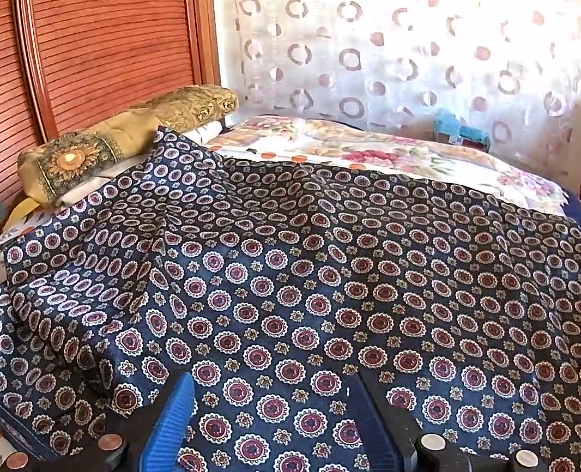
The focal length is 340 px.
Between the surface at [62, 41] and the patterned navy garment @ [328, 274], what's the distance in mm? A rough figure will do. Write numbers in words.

eight hundred fifty-two millimetres

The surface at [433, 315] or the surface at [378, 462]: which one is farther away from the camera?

the surface at [433, 315]

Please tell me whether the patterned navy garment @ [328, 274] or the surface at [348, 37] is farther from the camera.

the surface at [348, 37]

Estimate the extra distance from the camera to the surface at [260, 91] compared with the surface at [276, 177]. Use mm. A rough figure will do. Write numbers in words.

one thousand seven hundred six millimetres

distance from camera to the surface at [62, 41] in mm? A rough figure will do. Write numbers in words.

six hundred nine millimetres

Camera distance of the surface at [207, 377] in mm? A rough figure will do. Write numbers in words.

one hundred ninety-eight millimetres

